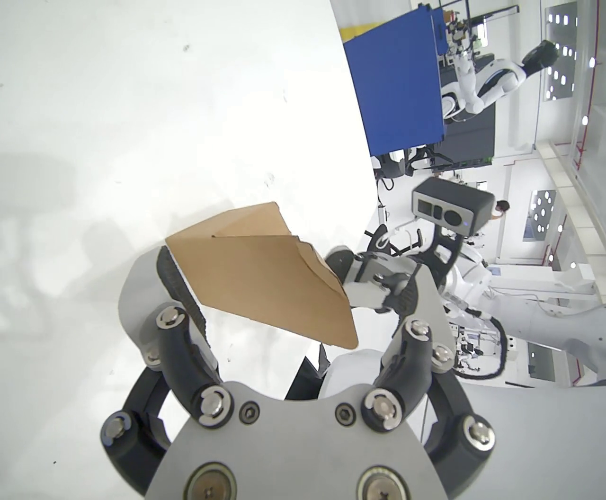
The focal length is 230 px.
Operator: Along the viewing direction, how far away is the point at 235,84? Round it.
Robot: 27 cm
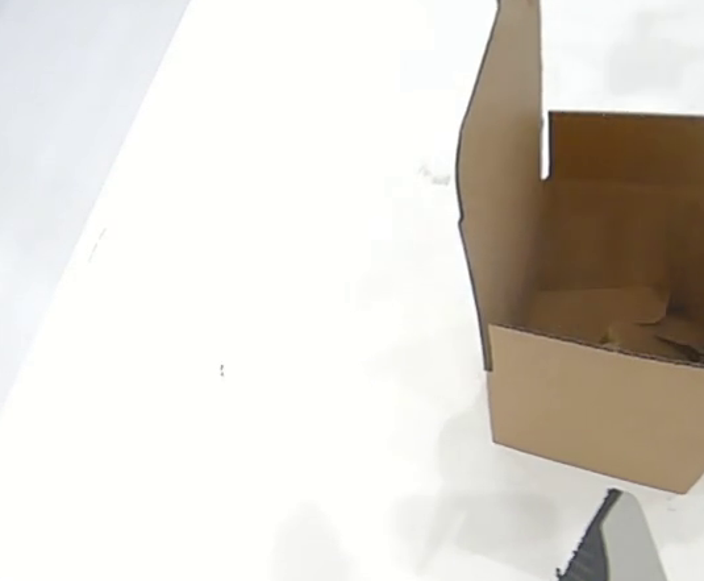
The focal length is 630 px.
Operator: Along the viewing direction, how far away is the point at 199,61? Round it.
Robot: 49 cm
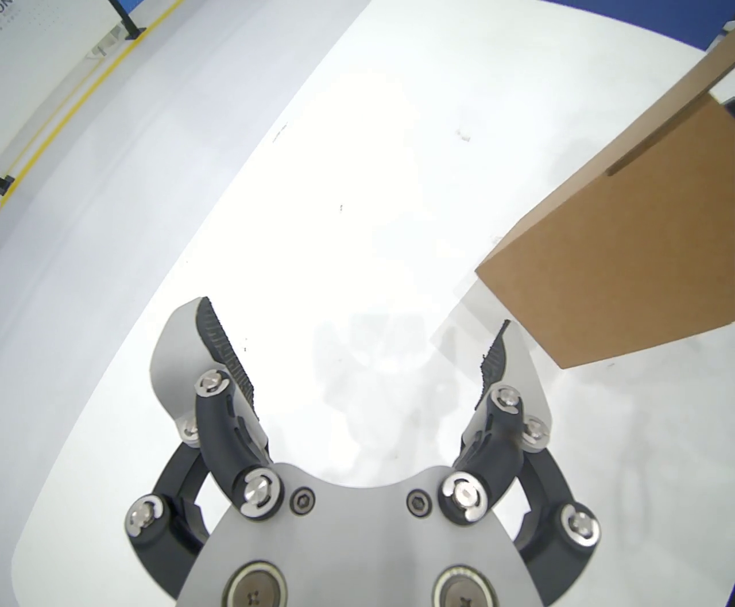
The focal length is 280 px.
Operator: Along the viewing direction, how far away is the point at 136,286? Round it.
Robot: 115 cm
